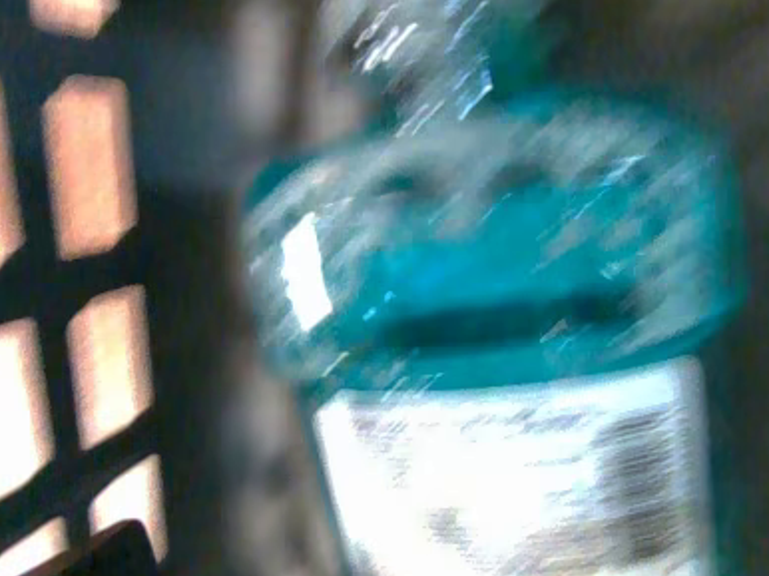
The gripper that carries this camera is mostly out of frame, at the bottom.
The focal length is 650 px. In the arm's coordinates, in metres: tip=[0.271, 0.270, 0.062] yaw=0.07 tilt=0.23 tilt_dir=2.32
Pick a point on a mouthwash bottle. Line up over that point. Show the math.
Mouthwash bottle: at (497, 415)
Spot straight below the gripper: (480, 518)
Gap right in the picture ~ 0.002 m
Gap up in the picture ~ 0.018 m
Picture right, in the arm's axes = (cos(yaw), sin(yaw)) = (cos(0.07), sin(0.07)) = (0.998, 0.070)
Picture up, in the arm's axes = (-sin(yaw), cos(yaw)) = (-0.070, 0.998)
Move = gap right * picture right + gap up * picture up = 0.002 * (0.998, 0.070) + 0.018 * (-0.070, 0.998) = (0.001, 0.018) m
Target = tip + move = (0.271, 0.270) + (0.001, 0.018) = (0.272, 0.288) m
Length of the move = sqrt(0.001**2 + 0.018**2) = 0.018 m
Already lined up (within 0.02 m)? 0.018 < 0.02, so yes
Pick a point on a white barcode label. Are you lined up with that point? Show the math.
White barcode label: at (522, 493)
Spot straight below the gripper: (480, 518)
Gap right in the picture ~ 0.006 m
Gap up in the picture ~ 0.005 m
Picture right, in the arm's axes = (cos(yaw), sin(yaw)) = (cos(0.07), sin(0.07)) = (0.998, 0.070)
Picture up, in the arm's axes = (-sin(yaw), cos(yaw)) = (-0.070, 0.998)
Move = gap right * picture right + gap up * picture up = 0.006 * (0.998, 0.070) + 0.005 * (-0.070, 0.998) = (0.006, 0.005) m
Target = tip + move = (0.271, 0.270) + (0.006, 0.005) = (0.277, 0.275) m
Length of the move = sqrt(0.006**2 + 0.005**2) = 0.008 m
Lined up (within 0.02 m)? 0.008 < 0.02, so yes
